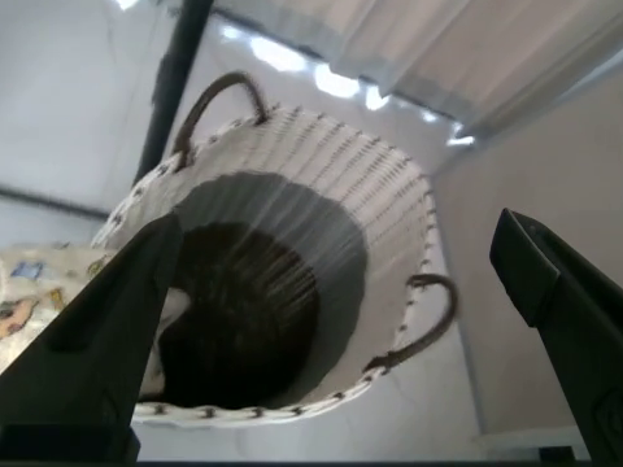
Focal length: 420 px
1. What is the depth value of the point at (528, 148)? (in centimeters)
Approximately 114 centimeters.
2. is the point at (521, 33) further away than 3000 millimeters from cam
No.
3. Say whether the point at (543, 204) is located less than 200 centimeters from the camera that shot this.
Yes.
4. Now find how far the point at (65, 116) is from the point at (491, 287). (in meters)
1.09 meters or so.
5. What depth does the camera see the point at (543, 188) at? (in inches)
Roughly 42 inches.
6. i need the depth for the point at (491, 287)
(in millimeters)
It's 1113 millimeters away.
